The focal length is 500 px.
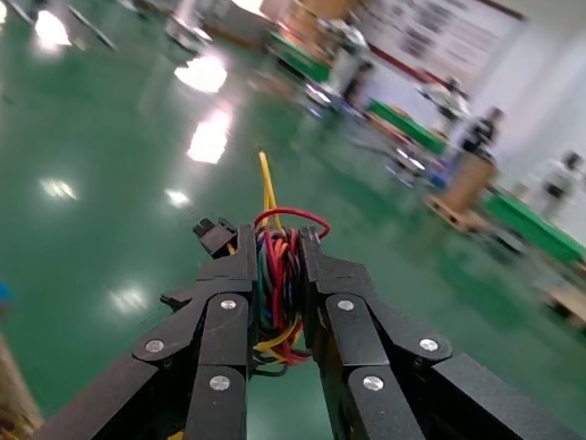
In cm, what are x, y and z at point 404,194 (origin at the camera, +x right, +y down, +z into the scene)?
(147.8, -33.8, 686.9)

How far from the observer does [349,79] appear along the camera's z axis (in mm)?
9641

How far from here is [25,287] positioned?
2022mm

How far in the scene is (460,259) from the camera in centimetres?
572.2

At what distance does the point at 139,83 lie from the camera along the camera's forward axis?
484.9 cm

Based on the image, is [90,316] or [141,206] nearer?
[90,316]

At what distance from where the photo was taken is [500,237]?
7.357m

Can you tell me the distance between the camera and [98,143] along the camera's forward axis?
3.410 metres

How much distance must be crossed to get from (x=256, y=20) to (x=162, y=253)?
311.89 inches

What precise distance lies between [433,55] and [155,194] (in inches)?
269.03

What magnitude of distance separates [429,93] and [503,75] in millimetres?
1112

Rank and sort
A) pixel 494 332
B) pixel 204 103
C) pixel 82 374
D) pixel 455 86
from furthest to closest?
pixel 455 86
pixel 204 103
pixel 494 332
pixel 82 374

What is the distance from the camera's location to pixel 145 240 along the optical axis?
277.7cm

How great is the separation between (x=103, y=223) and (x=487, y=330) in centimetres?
339.4

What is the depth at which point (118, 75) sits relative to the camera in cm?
471.3

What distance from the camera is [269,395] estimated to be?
2334mm

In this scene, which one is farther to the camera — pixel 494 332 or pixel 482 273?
pixel 482 273

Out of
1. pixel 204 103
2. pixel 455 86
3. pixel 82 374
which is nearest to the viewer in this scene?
pixel 82 374

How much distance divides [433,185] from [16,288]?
268.04 inches

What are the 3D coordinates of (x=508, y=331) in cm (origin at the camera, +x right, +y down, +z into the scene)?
(195.1, 102.4, 466.9)

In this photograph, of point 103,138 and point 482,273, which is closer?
point 103,138

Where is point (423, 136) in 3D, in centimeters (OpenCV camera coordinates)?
(204.3, -131.6, 813.5)

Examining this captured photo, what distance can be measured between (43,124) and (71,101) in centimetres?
58.3
